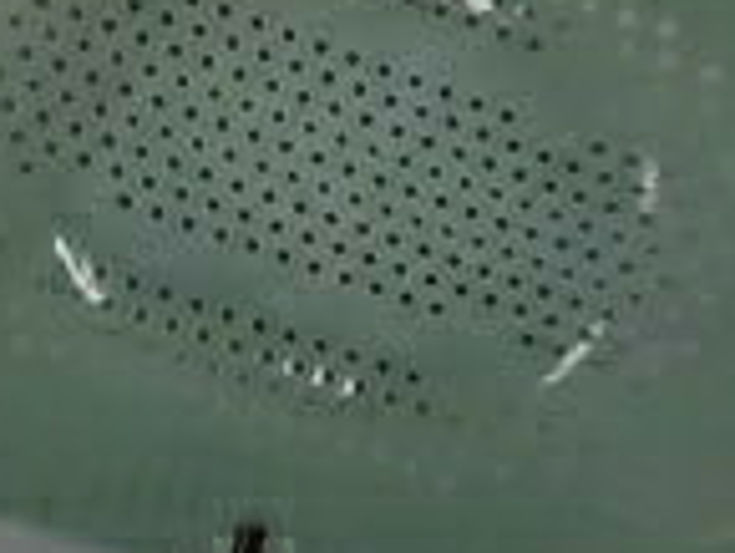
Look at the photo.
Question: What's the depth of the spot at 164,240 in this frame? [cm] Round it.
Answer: I'd say 36 centimetres.

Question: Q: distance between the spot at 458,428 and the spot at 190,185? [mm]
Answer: About 84 millimetres apart.

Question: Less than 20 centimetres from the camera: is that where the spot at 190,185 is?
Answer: nope

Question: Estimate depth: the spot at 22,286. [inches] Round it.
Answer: 14 inches.

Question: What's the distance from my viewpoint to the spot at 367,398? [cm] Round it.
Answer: Roughly 36 centimetres.

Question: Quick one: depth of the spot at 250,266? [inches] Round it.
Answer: Close to 14 inches.

